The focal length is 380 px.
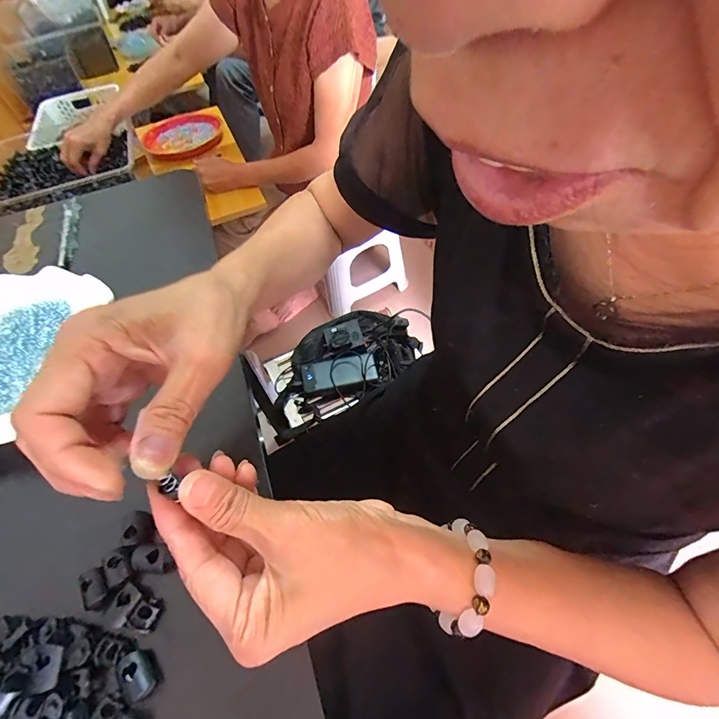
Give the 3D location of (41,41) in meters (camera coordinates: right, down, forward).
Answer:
(-1.014, -1.016, 1.218)

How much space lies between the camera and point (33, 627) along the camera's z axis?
20.9 centimetres

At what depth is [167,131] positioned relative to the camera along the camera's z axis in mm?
1014

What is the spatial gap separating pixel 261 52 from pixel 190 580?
0.940 metres

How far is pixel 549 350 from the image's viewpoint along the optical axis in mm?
223

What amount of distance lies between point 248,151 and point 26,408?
1.586 m

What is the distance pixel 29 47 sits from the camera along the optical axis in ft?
3.991

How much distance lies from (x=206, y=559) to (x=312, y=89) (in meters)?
0.815

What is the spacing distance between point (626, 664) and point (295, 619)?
0.192 m

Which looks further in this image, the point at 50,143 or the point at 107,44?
the point at 107,44

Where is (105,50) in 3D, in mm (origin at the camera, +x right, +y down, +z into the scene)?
(-850, -1033, 1276)

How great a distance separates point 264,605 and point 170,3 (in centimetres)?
233.8

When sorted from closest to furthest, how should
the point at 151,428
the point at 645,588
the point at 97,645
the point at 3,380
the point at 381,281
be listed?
the point at 151,428
the point at 97,645
the point at 645,588
the point at 3,380
the point at 381,281

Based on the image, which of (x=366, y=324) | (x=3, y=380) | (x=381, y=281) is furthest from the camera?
(x=381, y=281)

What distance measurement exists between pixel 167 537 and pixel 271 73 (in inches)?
35.43

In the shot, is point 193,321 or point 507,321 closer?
point 193,321

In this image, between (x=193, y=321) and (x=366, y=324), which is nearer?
(x=193, y=321)

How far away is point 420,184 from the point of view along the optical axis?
0.278 meters

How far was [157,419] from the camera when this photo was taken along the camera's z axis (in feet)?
0.568

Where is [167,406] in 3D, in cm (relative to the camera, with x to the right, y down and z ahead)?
(-8.8, 2.1, 17.5)

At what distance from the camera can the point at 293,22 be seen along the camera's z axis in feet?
2.181

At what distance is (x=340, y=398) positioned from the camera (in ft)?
2.511

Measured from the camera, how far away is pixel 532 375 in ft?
0.755
